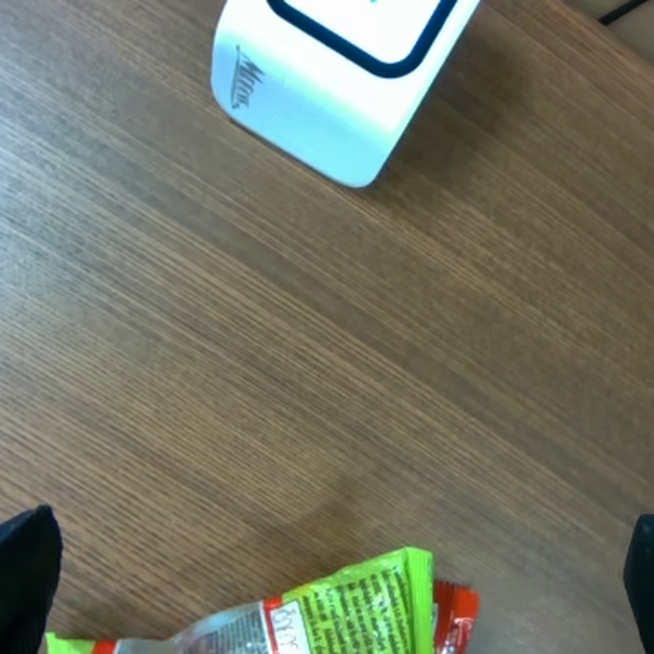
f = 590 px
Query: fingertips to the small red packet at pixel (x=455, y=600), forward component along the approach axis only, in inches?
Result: 5.0 inches or so.
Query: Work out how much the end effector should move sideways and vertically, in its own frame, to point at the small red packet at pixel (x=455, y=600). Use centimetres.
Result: Move 5.2 centimetres to the right and 16.3 centimetres down.
